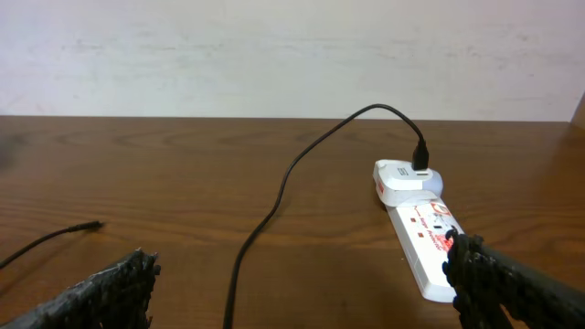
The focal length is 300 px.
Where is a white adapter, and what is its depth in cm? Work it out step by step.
Position in the image: (409, 188)
Edges: (399, 238), (452, 215)
Span in pixels = √((452 − 399)² + (238 − 215)²) = 58 px
Physical span ≈ 6.3 cm
Distance from the camera = focal length × physical span ÷ span in pixels = 300 × 6.3 ÷ 58 = 32.6 cm
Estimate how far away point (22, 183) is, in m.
0.42
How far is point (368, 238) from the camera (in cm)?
33.1
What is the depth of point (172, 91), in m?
0.59
